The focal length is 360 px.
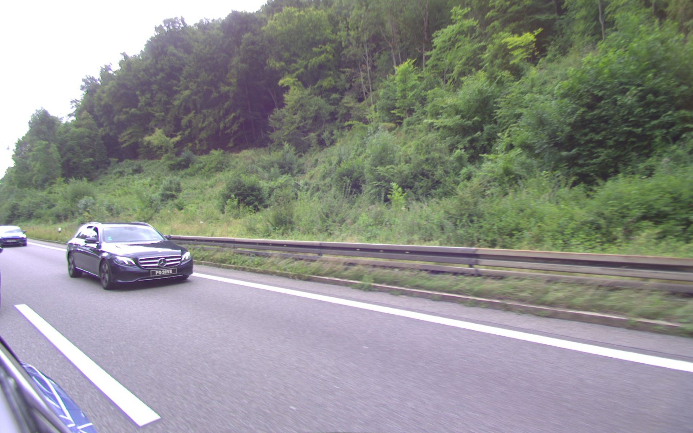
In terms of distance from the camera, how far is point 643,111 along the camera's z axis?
13.1 meters

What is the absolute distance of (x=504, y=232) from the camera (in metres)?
10.3

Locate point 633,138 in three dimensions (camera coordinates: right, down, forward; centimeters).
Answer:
(1110, -284, 1365)

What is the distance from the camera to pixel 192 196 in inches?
2227

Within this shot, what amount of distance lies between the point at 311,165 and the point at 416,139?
26.4 meters

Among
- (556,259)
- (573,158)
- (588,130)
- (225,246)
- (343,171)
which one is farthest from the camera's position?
(343,171)

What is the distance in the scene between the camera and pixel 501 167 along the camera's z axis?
62.9 feet

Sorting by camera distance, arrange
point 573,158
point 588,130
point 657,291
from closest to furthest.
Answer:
point 657,291
point 588,130
point 573,158

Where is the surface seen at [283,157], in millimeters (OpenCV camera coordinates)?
(-9077, -8827, 56627)

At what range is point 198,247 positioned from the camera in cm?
1316

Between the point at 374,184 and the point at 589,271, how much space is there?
2218cm

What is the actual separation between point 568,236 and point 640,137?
7.53 m

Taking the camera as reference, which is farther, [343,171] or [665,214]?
[343,171]

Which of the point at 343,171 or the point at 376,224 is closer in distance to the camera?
the point at 376,224

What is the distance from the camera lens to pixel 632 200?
8.76m

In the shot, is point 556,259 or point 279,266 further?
point 279,266

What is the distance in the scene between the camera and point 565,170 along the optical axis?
14075 millimetres

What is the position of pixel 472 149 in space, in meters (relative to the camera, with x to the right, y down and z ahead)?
(9.11, -4.41, 24.91)

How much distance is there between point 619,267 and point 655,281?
1.39 feet

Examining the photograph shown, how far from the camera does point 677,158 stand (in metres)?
11.9

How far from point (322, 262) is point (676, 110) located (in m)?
13.7

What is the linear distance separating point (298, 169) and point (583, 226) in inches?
1913

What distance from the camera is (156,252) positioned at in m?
9.99
